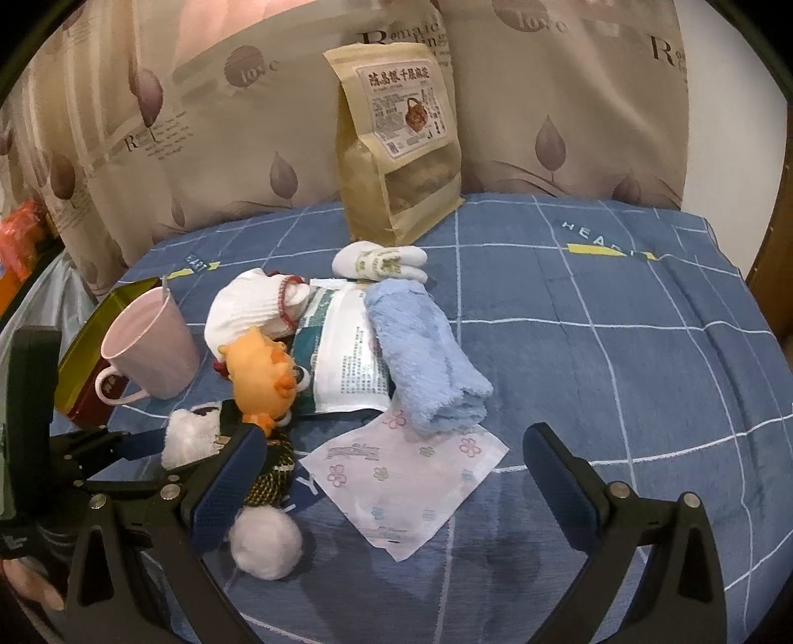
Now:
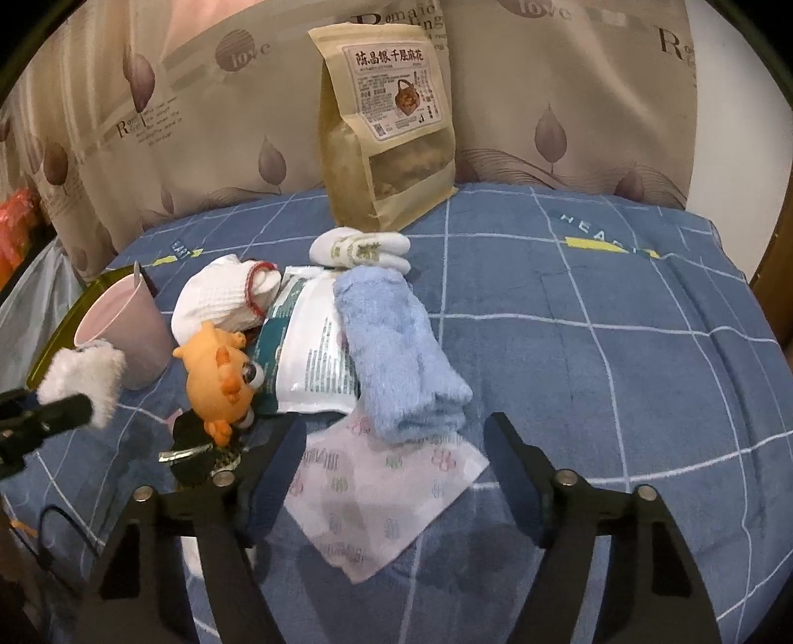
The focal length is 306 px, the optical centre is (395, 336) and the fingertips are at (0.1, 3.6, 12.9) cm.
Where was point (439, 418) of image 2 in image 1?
[465, 412]
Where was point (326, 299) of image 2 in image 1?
[356, 310]
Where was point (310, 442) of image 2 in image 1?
[348, 439]
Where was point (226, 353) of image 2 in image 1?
[281, 353]
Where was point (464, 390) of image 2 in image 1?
[486, 387]
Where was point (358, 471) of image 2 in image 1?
[396, 461]
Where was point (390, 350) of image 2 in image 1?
[422, 354]
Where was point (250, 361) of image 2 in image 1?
[296, 365]
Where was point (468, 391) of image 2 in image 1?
[490, 387]
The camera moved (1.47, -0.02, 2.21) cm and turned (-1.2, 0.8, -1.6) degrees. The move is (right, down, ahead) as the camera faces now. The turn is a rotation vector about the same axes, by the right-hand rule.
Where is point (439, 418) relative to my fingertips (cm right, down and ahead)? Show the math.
Match in image 1: (465, 412)
Lens distortion: too large to triangulate
Estimated depth ≈ 14.9 cm
Right of the camera ≈ 2.2 cm
Down from the camera ≈ 4.2 cm
From the fingertips = (right, down, depth) − fingertips = (2.2, 4.2, 14.9) − (0.1, 3.6, 12.9) = (2.1, 0.6, 2.0) cm
Between the fingers? no
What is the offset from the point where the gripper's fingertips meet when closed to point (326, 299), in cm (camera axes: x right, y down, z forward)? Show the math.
Match in image 1: (356, 310)
Lens distortion: too large to triangulate
Estimated depth ≈ 20.1 cm
Right of the camera = (x − centre x) × depth / focal length = (326 − 395) × 20.1 / 306 = -4.5 cm
Down from the camera = (y − centre y) × depth / focal length = (299 − 336) × 20.1 / 306 = -2.4 cm
From the fingertips = (right, down, depth) − fingertips = (-4.5, -2.4, 20.1) − (0.1, 3.6, 12.9) = (-4.6, -6.0, 7.2) cm
Between the fingers? no
